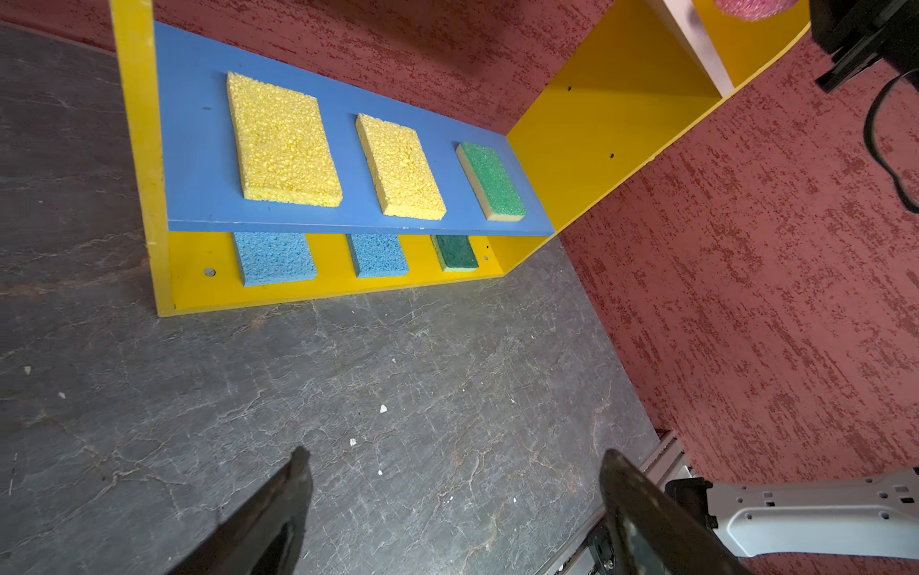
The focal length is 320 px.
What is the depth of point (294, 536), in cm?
8.5
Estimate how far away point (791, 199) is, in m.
0.580
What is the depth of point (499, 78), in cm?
66.1
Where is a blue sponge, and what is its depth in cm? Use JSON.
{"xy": [275, 258], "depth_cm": 37.1}
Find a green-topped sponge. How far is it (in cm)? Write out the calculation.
Position in the image: (502, 206)
Edges: (473, 144), (509, 221)
Size in pixels = sqrt((509 - 473)**2 + (221 - 144)**2) = 85 px
Actual size ~ 12.1 cm
Distance = focal length * actual size / size in pixels = 320 * 12.1 / 85 = 45.6 cm
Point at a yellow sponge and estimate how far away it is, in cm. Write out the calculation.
Position in the image: (288, 172)
Edges: (237, 146), (324, 132)
Size in pixels = sqrt((324 - 237)**2 + (146 - 132)**2) = 88 px
Actual size ~ 7.9 cm
Distance = focal length * actual size / size in pixels = 320 * 7.9 / 88 = 28.7 cm
